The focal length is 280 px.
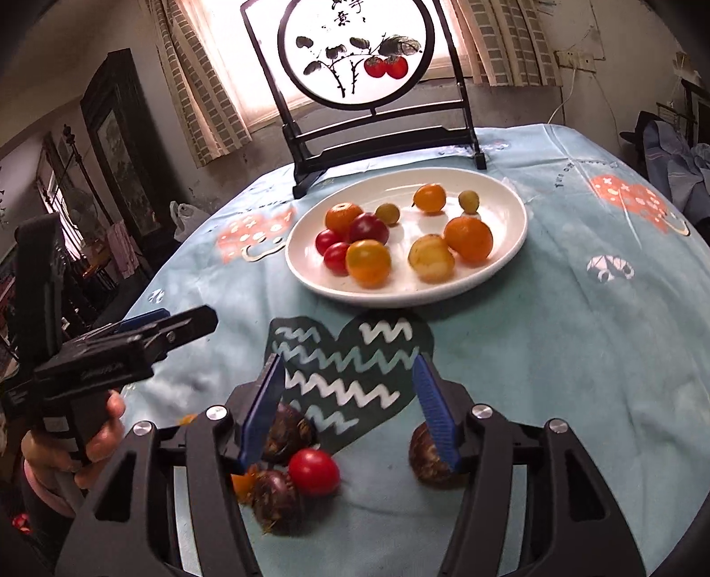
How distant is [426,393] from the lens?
0.328 ft

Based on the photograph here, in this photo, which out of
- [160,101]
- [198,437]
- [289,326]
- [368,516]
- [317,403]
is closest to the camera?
[198,437]

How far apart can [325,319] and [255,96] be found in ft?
4.176

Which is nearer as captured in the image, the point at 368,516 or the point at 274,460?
the point at 368,516

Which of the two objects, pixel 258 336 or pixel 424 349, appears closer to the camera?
pixel 424 349

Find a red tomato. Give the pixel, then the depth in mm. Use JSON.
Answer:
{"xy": [313, 471], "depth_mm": 125}

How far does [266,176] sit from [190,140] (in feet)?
2.164

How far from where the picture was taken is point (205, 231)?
506 mm

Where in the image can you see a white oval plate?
[407, 247]

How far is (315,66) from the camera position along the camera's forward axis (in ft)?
1.294

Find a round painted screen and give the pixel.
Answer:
(355,52)

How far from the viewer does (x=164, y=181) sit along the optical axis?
49.36 inches

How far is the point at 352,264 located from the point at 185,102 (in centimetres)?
123.1

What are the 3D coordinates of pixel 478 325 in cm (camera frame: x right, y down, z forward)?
(9.0, 2.7, 18.6)

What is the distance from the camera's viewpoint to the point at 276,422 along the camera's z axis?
153 millimetres

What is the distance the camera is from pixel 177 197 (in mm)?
1369

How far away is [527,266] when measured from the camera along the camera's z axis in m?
0.209

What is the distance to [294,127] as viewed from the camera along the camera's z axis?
49.0 cm

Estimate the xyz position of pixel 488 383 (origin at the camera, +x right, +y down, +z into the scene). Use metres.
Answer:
(0.085, 0.060, 0.152)

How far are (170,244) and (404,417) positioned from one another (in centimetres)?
174.4
